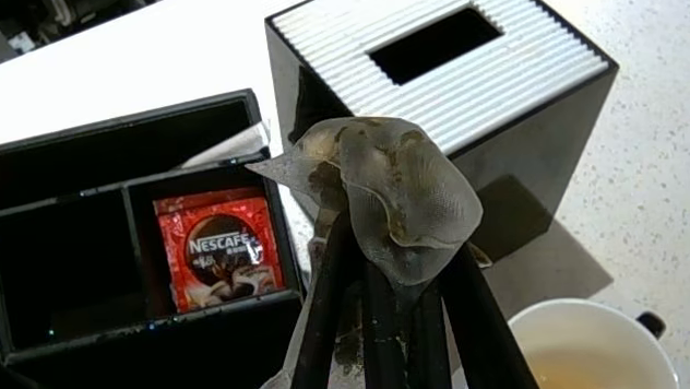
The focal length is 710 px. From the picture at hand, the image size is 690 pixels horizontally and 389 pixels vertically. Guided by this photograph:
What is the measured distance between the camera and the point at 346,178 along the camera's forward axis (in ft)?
0.373

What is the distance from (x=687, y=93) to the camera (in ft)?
1.853

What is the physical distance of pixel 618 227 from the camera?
491mm

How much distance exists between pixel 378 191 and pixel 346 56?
0.890ft

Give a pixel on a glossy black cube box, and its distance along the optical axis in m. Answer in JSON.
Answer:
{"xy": [440, 78], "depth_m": 0.364}

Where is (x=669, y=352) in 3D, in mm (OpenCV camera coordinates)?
(203, 99, 436)

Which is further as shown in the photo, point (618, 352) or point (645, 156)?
point (645, 156)

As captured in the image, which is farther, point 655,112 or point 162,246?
point 655,112

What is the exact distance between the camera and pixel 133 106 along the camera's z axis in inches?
21.55

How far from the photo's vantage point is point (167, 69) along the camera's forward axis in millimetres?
569

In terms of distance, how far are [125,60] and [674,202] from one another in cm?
42.8

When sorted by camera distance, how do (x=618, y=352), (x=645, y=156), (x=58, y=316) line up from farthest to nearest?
(x=645, y=156) → (x=58, y=316) → (x=618, y=352)

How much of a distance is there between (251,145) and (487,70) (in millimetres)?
132

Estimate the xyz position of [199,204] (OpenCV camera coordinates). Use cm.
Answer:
(-8.3, 0.6, 40.9)

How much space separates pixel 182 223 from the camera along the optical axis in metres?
0.409

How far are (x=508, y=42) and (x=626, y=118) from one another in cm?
21.7

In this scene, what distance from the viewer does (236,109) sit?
0.411 m

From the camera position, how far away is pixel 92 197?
392 millimetres

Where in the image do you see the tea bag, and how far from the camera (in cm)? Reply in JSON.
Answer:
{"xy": [388, 192], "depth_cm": 11.2}

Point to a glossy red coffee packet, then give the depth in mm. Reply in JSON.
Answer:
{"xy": [218, 247], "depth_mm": 410}
